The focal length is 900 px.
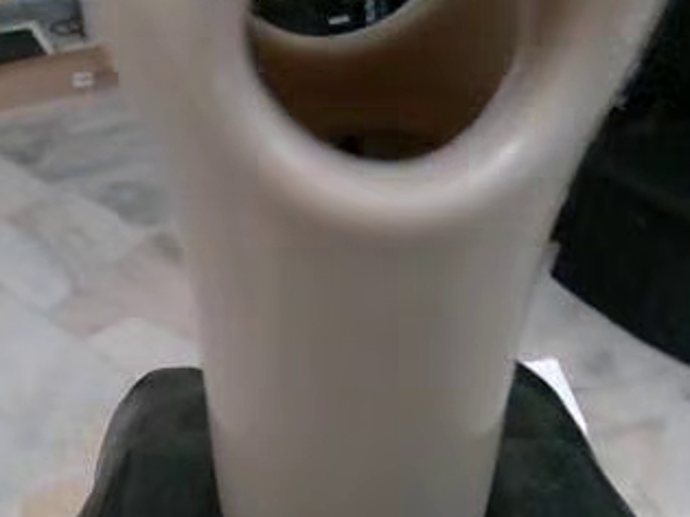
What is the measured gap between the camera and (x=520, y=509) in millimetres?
71

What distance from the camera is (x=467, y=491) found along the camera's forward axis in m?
0.062

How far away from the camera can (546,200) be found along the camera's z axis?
69 mm

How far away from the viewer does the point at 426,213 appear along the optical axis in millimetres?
62

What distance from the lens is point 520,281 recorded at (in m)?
0.067

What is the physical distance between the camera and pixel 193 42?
0.181ft

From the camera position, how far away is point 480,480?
63mm

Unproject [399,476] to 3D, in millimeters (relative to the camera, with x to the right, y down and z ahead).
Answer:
(4, 14, 58)

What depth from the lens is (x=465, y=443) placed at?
59 millimetres

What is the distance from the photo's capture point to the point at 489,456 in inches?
2.44
